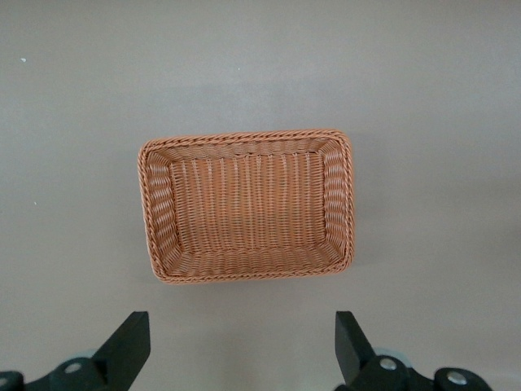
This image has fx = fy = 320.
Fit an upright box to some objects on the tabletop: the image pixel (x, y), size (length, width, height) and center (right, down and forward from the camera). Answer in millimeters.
- brown wicker basket: [236, 206]; [336, 238, 64]; [-20, 17, 540] mm

